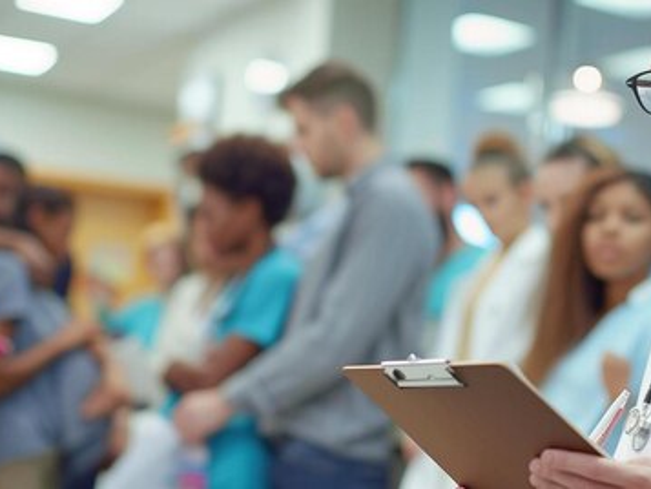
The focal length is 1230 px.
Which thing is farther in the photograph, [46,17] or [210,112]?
[210,112]

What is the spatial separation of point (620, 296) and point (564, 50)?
7.67 ft

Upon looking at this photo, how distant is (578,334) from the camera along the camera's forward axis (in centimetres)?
266

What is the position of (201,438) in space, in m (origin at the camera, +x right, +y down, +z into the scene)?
(-0.31, 0.49, 3.10)

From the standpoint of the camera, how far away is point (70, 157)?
14.9 ft

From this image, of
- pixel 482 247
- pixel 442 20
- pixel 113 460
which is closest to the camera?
pixel 113 460

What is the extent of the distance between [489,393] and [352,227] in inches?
75.3

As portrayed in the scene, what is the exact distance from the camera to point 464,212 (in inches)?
178

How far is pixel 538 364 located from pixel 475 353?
348mm

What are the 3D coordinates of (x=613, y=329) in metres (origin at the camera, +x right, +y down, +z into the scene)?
(0.61, 0.18, 2.57)

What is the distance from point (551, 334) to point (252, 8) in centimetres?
295

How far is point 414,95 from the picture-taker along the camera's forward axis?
218 inches

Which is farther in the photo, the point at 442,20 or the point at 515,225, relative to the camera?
the point at 442,20

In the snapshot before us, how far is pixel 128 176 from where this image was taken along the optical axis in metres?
5.32

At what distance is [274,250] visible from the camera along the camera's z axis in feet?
11.1

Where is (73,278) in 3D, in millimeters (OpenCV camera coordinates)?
(-858, 115, 4267)

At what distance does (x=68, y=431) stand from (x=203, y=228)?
72 centimetres

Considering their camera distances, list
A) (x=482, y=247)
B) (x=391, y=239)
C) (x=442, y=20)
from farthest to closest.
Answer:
(x=442, y=20) → (x=482, y=247) → (x=391, y=239)

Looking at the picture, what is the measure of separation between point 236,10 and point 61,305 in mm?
1655

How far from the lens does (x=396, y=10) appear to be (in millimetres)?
5495

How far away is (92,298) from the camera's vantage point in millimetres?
4869

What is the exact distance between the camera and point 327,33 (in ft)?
18.2

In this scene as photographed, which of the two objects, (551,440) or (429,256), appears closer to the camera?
(551,440)
